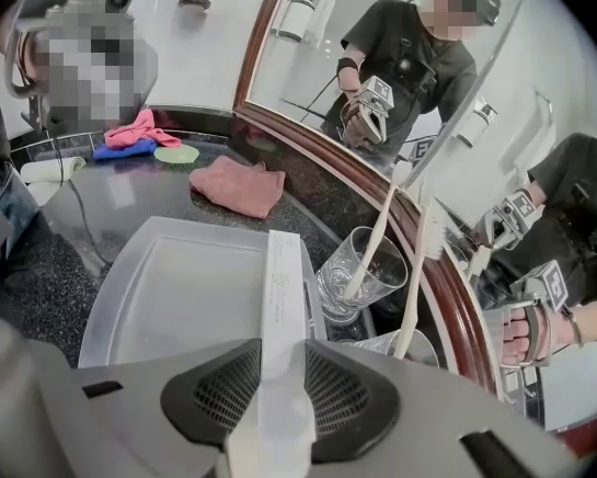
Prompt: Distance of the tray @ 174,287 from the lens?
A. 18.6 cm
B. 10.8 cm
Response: B

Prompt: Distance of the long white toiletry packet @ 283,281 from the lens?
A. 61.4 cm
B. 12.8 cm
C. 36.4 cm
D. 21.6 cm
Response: B

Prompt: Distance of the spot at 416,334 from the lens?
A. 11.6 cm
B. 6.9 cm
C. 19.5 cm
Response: A

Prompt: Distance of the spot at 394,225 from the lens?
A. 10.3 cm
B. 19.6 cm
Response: B

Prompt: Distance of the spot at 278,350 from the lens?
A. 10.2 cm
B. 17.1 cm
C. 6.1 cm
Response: A

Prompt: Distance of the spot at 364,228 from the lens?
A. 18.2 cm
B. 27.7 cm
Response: A

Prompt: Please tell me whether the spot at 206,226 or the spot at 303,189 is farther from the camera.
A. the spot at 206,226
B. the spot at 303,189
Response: B

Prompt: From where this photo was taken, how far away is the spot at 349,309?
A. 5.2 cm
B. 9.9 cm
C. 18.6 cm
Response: C

